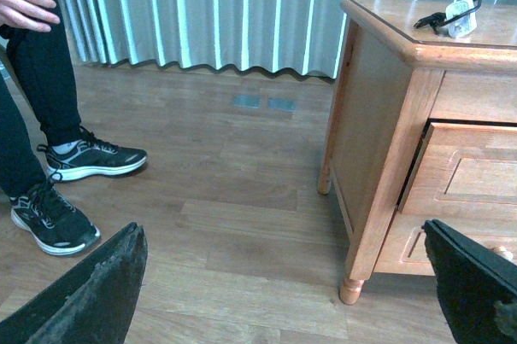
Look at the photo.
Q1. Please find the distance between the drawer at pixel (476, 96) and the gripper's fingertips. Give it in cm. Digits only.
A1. 42.3

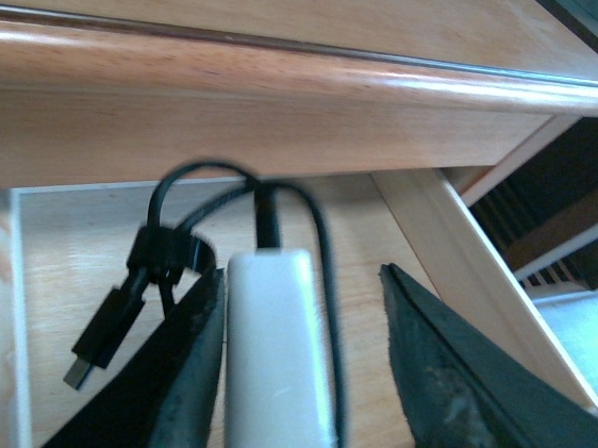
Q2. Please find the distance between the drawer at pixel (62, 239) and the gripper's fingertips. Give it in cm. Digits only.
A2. 23.6

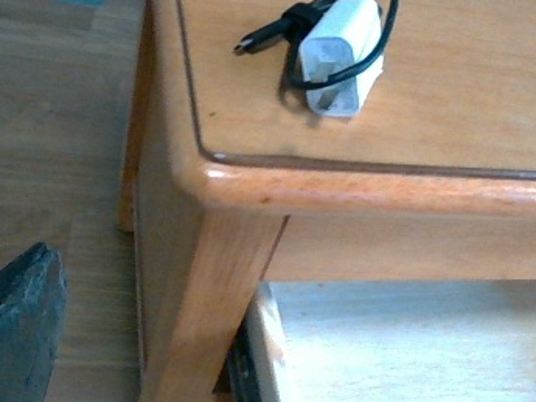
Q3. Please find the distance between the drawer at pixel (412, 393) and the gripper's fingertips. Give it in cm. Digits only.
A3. 35.7

